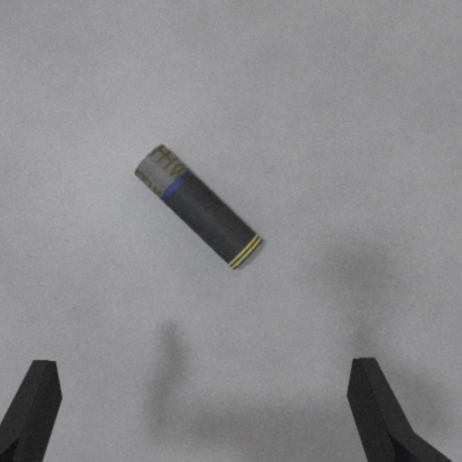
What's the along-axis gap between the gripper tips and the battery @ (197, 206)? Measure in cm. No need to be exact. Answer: 11 cm.
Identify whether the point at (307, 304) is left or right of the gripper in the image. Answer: Right.
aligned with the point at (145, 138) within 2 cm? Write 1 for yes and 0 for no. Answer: 0
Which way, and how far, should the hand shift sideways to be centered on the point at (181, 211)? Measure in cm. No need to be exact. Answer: Left: 1 cm.
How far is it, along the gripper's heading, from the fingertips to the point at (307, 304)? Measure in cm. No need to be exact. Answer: 10 cm.
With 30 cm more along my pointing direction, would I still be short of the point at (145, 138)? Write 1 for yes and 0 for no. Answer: 0
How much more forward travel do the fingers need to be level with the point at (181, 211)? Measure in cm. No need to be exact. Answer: 11 cm.
